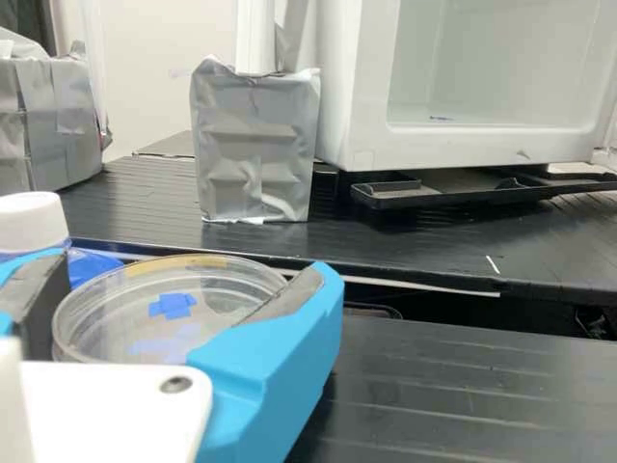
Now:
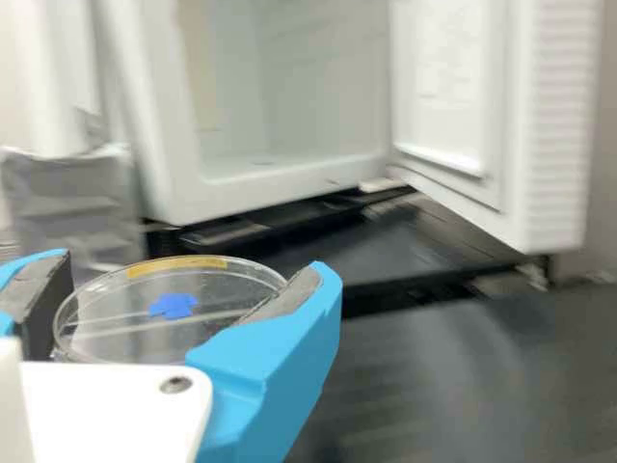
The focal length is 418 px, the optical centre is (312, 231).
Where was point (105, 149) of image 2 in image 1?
[297, 73]
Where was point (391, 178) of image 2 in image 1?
[592, 165]
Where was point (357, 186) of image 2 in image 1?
[545, 166]
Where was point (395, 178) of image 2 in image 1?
[598, 166]
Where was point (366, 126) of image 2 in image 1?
[578, 94]
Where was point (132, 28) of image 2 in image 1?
out of view
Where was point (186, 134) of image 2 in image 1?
[383, 68]
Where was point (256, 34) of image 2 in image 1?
out of view
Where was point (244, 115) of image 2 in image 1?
[416, 62]
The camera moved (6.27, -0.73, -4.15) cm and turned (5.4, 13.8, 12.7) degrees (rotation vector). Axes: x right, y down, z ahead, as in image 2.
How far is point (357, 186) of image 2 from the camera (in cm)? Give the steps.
In image 1: (545, 166)
Lens distortion: small
Corrected for the turn = (545, 166) rotated by (-5.4, -13.8, -12.7) degrees = (412, 176)
Disparity in x = 412 − 357 = 55 px
Pixels from centre = 412 − 312 = 100 px
Depth = (focal length × move right − pixels from centre × move ahead) ÷ disparity = (418 × 6.27 − 100 × (-4.15)) ÷ 55 = (2620.86 − (-415)) ÷ 55 = 3035.86 ÷ 55 = 55.2 cm
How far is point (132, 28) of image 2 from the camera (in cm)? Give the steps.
In image 1: out of view, so can't triangulate
Depth ≈ 34.7 cm
